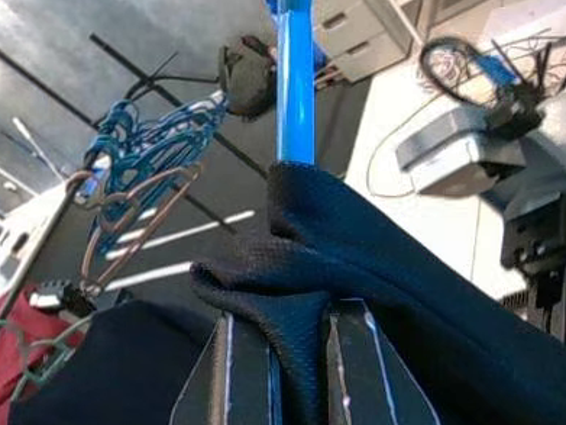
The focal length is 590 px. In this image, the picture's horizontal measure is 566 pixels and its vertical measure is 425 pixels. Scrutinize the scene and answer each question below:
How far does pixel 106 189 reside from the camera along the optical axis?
3.723 ft

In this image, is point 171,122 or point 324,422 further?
point 171,122

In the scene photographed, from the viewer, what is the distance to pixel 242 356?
0.08 metres

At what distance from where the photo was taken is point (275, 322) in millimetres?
83

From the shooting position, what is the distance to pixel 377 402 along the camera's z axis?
72 millimetres

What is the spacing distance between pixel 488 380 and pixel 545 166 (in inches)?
8.87

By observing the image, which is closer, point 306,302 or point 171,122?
point 306,302

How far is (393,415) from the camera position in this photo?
70 millimetres

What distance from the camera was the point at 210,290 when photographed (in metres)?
0.09

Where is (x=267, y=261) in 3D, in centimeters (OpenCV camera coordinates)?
(-0.3, 0.8, 9.2)

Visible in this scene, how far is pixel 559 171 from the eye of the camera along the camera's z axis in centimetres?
30.9

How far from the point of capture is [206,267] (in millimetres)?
101

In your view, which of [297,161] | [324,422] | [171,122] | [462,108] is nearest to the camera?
[324,422]

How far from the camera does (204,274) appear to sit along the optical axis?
0.333ft

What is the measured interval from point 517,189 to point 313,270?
0.846ft

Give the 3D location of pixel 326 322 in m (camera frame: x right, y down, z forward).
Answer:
(0.006, 0.016, 0.086)

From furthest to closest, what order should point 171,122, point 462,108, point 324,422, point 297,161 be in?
point 171,122 > point 462,108 > point 297,161 > point 324,422

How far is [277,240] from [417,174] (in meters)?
0.21

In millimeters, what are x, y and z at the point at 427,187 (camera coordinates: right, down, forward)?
(70, -12, 289)

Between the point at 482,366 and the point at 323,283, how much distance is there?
4.1 cm

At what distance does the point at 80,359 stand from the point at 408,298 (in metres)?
0.92

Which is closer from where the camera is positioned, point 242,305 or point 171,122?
point 242,305

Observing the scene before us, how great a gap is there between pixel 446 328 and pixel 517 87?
21.5 centimetres
